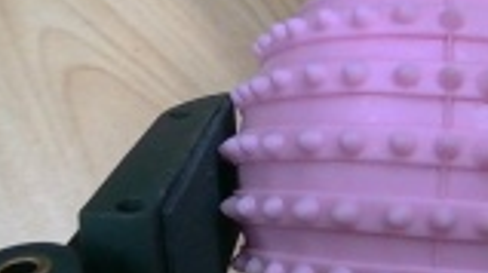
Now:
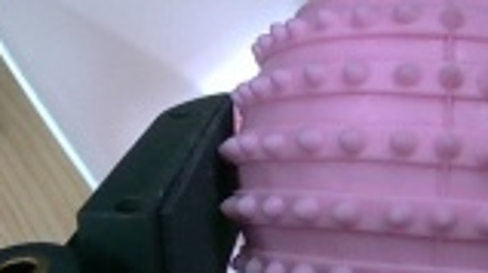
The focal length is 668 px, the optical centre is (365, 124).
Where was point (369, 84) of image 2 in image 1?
moved
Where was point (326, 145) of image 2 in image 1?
moved
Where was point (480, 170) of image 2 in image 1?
moved
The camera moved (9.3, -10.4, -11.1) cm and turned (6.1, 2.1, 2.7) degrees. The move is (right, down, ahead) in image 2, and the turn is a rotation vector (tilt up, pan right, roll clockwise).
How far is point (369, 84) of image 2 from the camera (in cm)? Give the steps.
In image 1: it moved, so can't triangulate
Depth ≈ 7.8 cm
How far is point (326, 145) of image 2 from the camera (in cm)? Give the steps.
In image 1: it moved, so can't triangulate
Depth ≈ 7.7 cm
